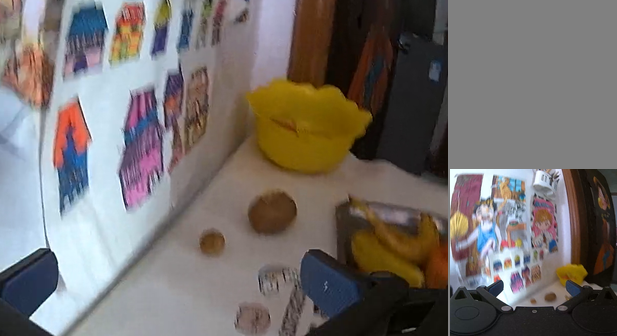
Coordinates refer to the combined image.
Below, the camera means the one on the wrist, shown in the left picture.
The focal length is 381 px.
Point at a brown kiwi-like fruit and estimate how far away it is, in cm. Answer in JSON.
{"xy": [271, 211], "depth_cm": 45.4}
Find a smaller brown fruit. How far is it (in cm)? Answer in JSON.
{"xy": [212, 242], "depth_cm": 41.7}
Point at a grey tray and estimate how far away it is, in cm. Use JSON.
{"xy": [348, 220], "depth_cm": 49.5}
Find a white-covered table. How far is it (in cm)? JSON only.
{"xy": [206, 296], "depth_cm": 36.2}
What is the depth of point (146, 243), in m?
0.425
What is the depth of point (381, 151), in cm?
178.0
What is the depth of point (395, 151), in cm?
183.2
